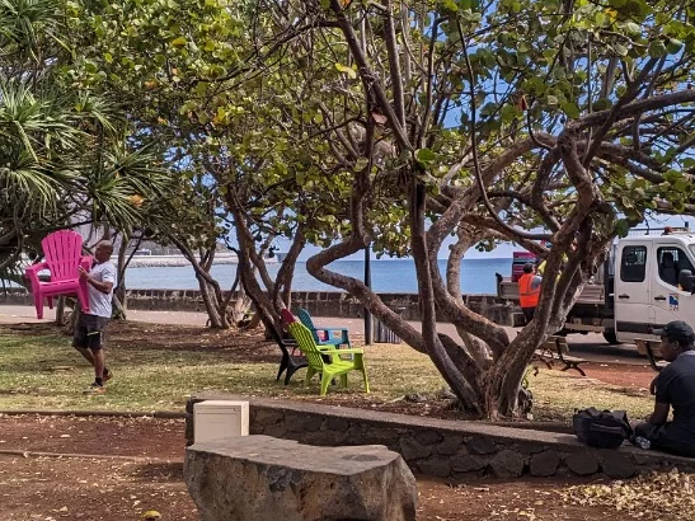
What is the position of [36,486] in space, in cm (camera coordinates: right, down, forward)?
(-199, 144, 638)

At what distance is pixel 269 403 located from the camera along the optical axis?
758cm

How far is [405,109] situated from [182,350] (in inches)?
352

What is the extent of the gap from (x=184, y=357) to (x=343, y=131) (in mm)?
6122

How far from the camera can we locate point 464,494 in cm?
608

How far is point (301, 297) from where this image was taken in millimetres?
27401

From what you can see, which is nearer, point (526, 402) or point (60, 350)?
point (526, 402)

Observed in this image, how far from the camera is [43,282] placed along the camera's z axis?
40.5 feet

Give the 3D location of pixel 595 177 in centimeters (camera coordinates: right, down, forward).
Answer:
(209, -70, 827)

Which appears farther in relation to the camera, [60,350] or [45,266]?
[60,350]

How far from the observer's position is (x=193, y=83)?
974cm

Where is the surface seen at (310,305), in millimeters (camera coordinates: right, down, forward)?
(-1013, 1241, 27307)

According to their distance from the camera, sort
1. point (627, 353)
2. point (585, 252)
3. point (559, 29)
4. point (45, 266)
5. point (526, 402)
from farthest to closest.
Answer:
point (627, 353), point (45, 266), point (526, 402), point (585, 252), point (559, 29)

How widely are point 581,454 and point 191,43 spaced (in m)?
5.61

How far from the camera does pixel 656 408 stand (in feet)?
19.9

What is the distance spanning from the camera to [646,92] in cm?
720

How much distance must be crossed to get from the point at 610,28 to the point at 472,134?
1.15 meters

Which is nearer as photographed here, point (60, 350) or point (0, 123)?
point (0, 123)

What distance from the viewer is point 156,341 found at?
1787cm

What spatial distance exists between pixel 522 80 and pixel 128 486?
139 inches

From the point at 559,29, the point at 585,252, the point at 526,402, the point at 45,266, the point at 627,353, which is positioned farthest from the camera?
the point at 627,353

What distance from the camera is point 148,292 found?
32.2 m

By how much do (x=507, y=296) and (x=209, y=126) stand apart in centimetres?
933
